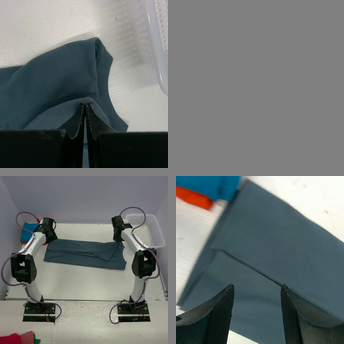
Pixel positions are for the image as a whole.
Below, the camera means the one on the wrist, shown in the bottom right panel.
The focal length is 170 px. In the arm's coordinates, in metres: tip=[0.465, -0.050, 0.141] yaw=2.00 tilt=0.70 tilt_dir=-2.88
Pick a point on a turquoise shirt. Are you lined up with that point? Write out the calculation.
Turquoise shirt: at (199, 177)
Spot straight below the gripper: (247, 272)
Offset right in the image ≈ -0.059 m
Offset up in the image ≈ 0.121 m
Image right, in the arm's axes = (cos(yaw), sin(yaw)) = (cos(2.00), sin(2.00)) = (-0.416, 0.909)
Image up, in the arm's axes = (-sin(yaw), cos(yaw)) = (-0.909, -0.416)
Move = offset right × image right + offset up × image up = -0.059 × (-0.416, 0.909) + 0.121 × (-0.909, -0.416) = (-0.085, -0.104) m
New position = tip + move = (0.465, -0.050) + (-0.085, -0.104) = (0.380, -0.154) m
Length of the move = √((-0.085)² + (-0.104)²) = 0.134 m
Lined up (within 0.02 m)? 0.134 ≥ 0.02, so no
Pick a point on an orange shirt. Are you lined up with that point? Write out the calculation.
Orange shirt: at (182, 194)
Spot straight below the gripper: (247, 272)
Offset right in the image ≈ -0.089 m
Offset up in the image ≈ 0.112 m
Image right, in the arm's axes = (cos(yaw), sin(yaw)) = (cos(2.00), sin(2.00)) = (-0.416, 0.909)
Image up, in the arm's axes = (-sin(yaw), cos(yaw)) = (-0.909, -0.416)
Move = offset right × image right + offset up × image up = -0.089 × (-0.416, 0.909) + 0.112 × (-0.909, -0.416) = (-0.065, -0.127) m
New position = tip + move = (0.465, -0.050) + (-0.065, -0.127) = (0.400, -0.177) m
Length of the move = √((-0.065)² + (-0.127)²) = 0.143 m
Lined up (within 0.02 m)? 0.143 ≥ 0.02, so no
